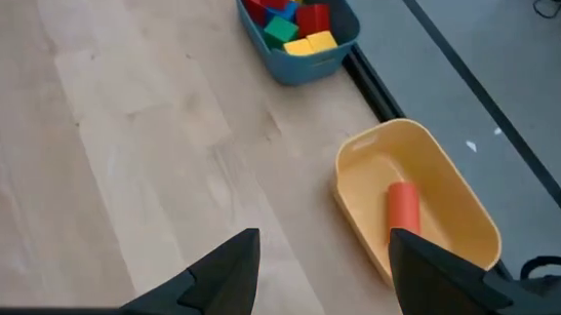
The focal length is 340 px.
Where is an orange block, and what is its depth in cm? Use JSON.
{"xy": [403, 206], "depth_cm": 32.2}
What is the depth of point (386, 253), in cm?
32.4
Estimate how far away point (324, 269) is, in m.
0.315
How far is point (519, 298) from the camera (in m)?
0.063
